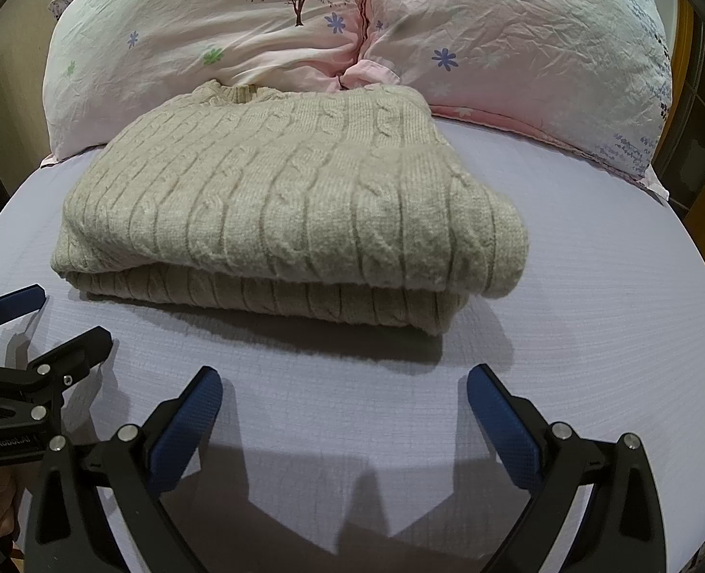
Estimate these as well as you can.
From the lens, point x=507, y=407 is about 7.9 cm away.
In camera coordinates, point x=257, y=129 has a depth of 13.3 cm.
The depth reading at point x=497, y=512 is 7.9 cm.
